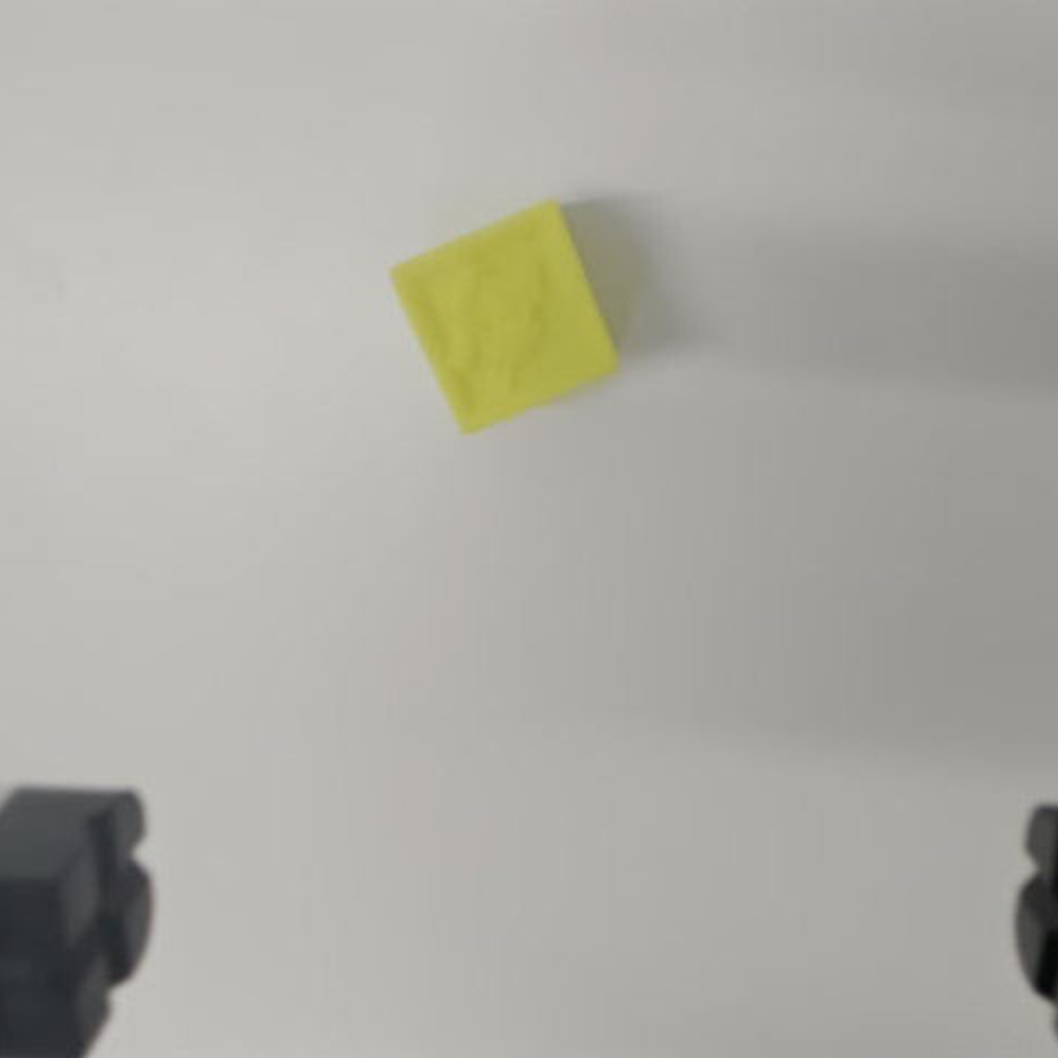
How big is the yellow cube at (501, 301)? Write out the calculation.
True size ≈ 5.3 cm
Edge pixels: (472, 235), (545, 400)
Size in the image = √((545 − 472)² + (400 − 235)²) = 180 px
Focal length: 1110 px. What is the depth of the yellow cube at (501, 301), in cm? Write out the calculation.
Depth = focal length × true size ÷ size in the image = 1110 × 5.3 ÷ 180 = 32.7 cm
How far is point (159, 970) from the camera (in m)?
0.450
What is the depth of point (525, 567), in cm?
40.8
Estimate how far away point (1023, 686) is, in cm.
41.2
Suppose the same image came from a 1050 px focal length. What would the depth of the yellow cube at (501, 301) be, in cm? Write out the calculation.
Depth = focal length × true size ÷ size in the image = 1050 × 5.3 ÷ 180 = 30.9 cm
